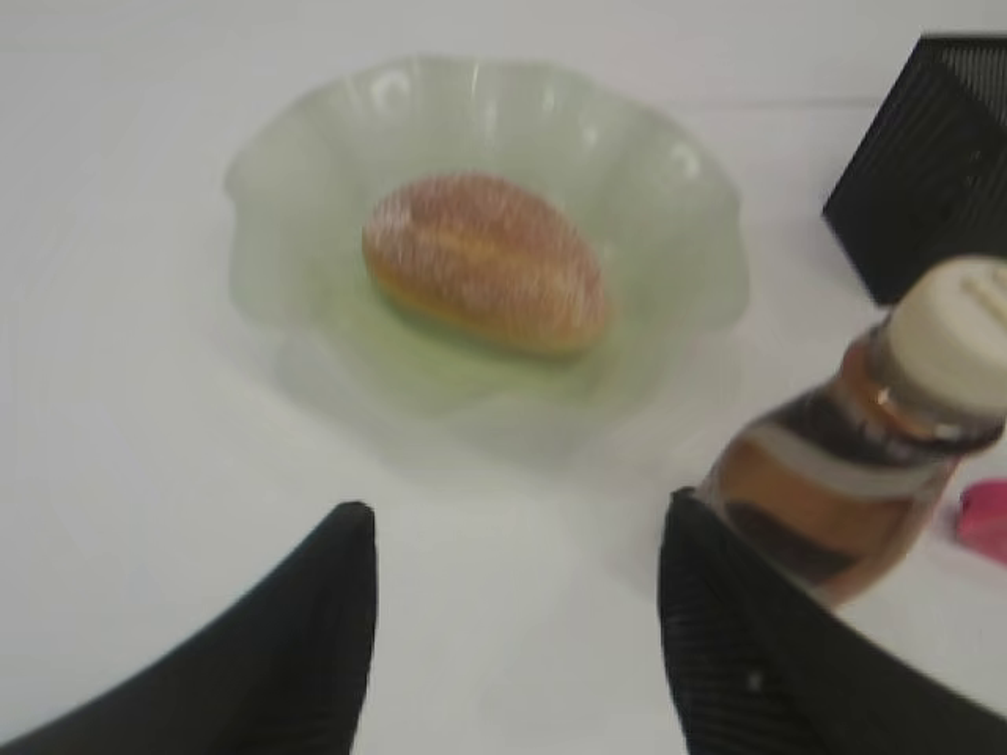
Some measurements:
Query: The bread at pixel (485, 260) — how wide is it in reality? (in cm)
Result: Just about 6.4 centimetres.
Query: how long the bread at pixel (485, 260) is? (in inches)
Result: I make the bread at pixel (485, 260) about 4.1 inches.
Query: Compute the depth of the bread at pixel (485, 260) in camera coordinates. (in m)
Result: It's 0.295 metres away.
